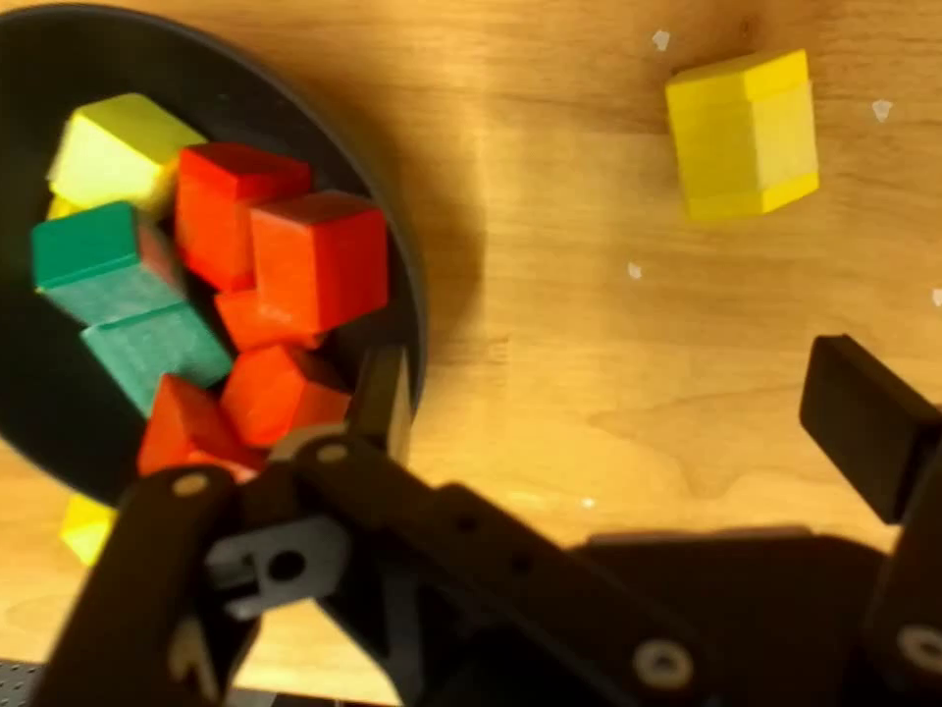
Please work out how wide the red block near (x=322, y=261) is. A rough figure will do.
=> 43mm
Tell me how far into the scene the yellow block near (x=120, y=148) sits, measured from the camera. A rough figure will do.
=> 229mm
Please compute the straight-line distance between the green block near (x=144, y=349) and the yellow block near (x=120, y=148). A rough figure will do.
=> 67mm
